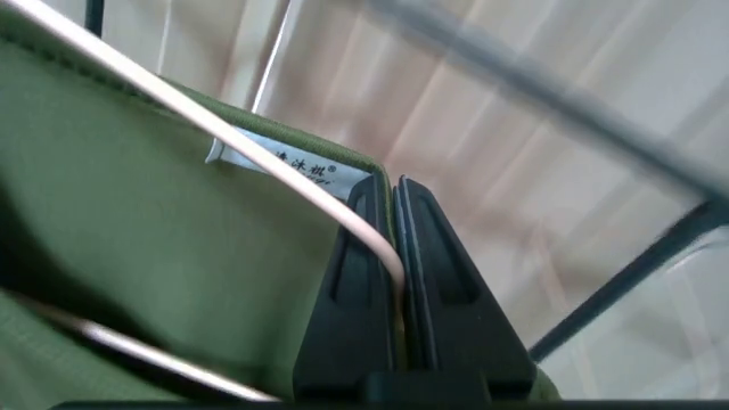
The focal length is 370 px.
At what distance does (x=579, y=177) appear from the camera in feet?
1.992

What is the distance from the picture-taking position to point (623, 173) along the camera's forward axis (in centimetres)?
58.9

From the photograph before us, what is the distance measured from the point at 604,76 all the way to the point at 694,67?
4.14 inches

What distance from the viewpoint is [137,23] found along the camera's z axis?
680 millimetres

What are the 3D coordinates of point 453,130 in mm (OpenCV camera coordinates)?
(153, -124, 622)

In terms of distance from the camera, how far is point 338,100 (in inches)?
25.29

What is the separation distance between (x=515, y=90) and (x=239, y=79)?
47.4 cm

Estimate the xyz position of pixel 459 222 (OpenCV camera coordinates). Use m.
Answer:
(0.185, 0.034, 0.708)

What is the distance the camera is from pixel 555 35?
20.38 inches

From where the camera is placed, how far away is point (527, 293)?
2.484 ft

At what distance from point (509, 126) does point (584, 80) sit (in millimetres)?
119

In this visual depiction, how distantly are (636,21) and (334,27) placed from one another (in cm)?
41.6

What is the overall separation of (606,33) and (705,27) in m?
0.112

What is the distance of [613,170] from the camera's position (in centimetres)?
59.0

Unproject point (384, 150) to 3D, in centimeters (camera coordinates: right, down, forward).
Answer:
(4.0, -9.6, 66.7)

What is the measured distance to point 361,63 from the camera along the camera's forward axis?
1.966 ft

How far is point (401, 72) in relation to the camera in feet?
1.930

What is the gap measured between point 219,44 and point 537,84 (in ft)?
1.718
